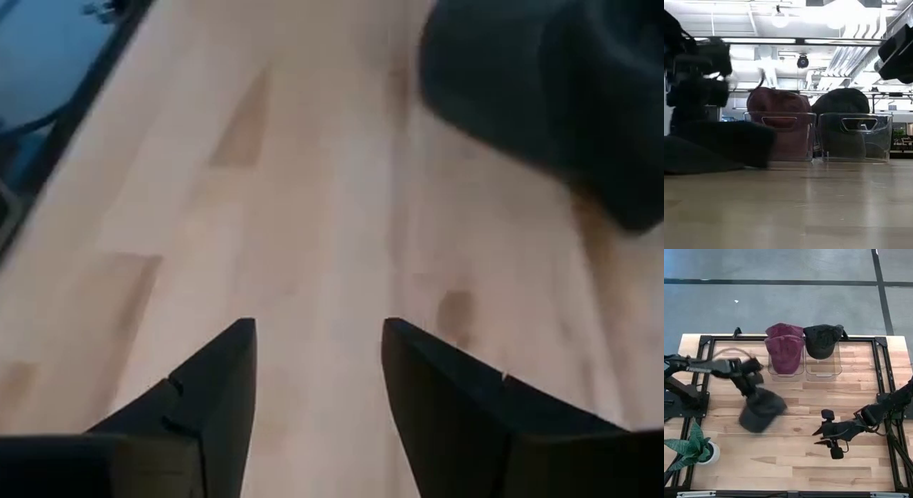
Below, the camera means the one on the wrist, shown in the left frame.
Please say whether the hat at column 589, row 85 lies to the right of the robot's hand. Yes
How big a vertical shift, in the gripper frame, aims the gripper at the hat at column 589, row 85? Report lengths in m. Up 0.056 m
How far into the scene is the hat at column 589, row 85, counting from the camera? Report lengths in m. 0.241 m
